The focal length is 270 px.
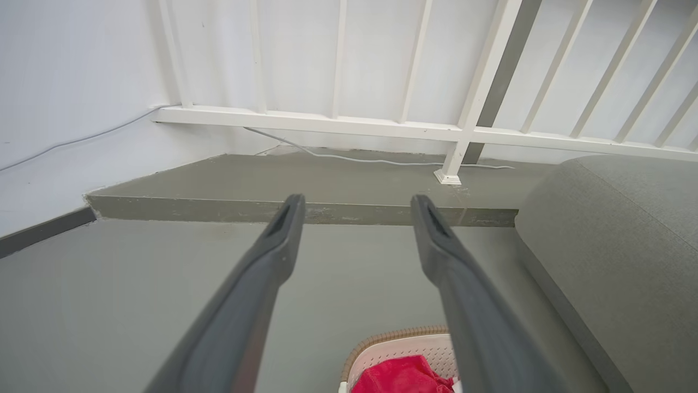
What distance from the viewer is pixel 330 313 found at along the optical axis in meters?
0.535

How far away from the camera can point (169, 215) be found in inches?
26.73

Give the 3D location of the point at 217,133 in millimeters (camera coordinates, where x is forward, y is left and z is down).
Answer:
(811, 398, -168)

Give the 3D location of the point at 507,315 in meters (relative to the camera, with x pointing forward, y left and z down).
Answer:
(0.061, -0.037, 0.030)

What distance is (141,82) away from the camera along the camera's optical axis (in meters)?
0.602

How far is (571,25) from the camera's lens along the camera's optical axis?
0.642 meters

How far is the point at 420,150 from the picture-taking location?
102.4cm

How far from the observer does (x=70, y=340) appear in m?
0.432

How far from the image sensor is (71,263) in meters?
0.551

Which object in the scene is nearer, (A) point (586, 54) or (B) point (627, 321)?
(B) point (627, 321)

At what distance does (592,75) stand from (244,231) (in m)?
1.205

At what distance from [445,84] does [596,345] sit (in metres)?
0.817

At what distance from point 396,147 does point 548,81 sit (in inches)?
19.56

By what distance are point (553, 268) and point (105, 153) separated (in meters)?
1.034

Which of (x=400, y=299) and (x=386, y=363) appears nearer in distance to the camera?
(x=386, y=363)

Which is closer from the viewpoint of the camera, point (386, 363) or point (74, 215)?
point (386, 363)

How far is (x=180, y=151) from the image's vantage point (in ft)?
2.470

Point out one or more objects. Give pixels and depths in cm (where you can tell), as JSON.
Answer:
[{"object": "white wall", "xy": [66, 98], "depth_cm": 51.3}, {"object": "white railing", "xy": [381, 123], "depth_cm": 73.6}, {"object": "loose cable", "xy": [381, 161]}]
